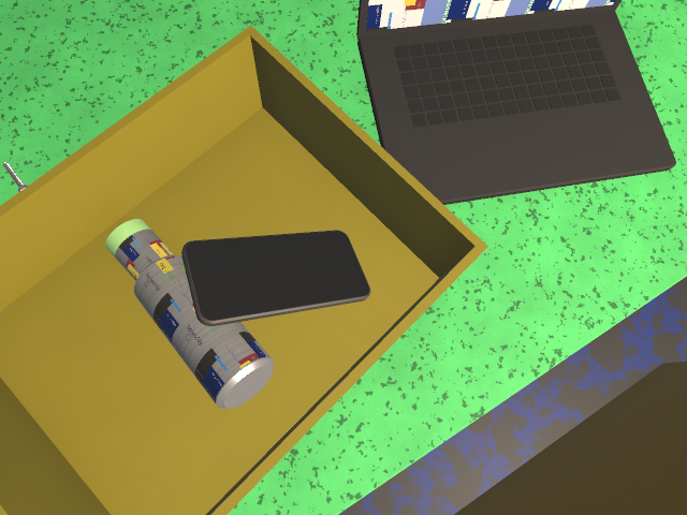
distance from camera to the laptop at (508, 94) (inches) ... 23
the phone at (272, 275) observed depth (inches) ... 16
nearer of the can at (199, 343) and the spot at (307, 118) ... can at (199, 343)
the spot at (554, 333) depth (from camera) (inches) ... 20
